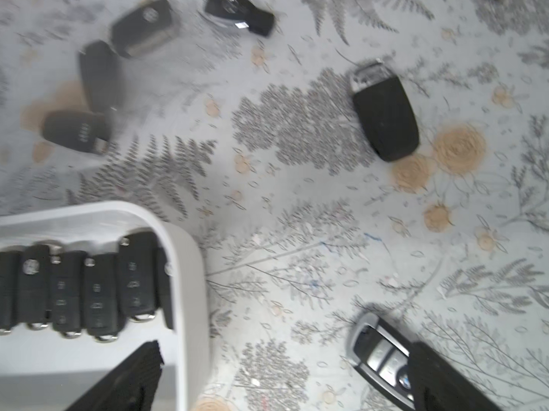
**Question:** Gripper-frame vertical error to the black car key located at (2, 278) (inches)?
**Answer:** 2.5 in down

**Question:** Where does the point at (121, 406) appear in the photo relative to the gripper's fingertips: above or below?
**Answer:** below

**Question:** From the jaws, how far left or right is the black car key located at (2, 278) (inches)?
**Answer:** 9.9 in left

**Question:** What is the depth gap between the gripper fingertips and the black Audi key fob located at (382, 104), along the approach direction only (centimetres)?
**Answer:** 15.6 cm

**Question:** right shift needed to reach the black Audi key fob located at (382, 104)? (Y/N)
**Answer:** Y

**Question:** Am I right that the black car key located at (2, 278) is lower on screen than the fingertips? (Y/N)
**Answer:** N

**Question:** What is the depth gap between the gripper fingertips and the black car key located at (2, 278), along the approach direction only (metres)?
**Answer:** 0.114 m

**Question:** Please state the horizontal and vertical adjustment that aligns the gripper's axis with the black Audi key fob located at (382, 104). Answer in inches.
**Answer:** 3.0 in right and 2.7 in up

